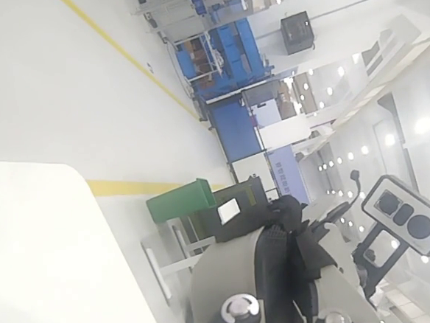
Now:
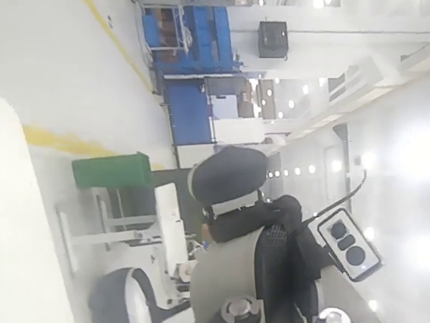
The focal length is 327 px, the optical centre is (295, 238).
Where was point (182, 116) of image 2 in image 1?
[230, 134]
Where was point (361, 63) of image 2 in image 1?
[394, 25]
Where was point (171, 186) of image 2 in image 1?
[232, 202]
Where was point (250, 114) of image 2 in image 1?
[292, 113]
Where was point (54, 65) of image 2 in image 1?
[114, 121]
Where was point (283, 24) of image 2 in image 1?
[303, 14]
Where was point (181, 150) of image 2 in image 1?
[236, 165]
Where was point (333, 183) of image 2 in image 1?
[390, 158]
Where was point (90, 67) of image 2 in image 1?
[142, 114]
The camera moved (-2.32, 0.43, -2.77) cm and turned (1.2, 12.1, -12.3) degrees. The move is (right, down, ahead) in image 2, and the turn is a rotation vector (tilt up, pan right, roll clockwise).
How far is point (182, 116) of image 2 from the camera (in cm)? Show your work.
Same point in image 1: (230, 134)
Lens distortion: small
With the camera's turn undone = (230, 134) rotated by (-1.2, -12.1, 12.3) degrees = (180, 116)
Parallax in x = 180 - 182 = -2 px, too small to triangulate
Depth by eye ~ 617.2 cm
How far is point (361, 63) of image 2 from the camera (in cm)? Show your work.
Same point in image 1: (394, 25)
Lens distortion: small
With the camera's turn undone = (394, 25) rotated by (-1.2, -12.1, 12.3) degrees = (361, 62)
Parallax in y = 62 - 63 = -1 px, too small to triangulate
Depth by eye ~ 551.7 cm
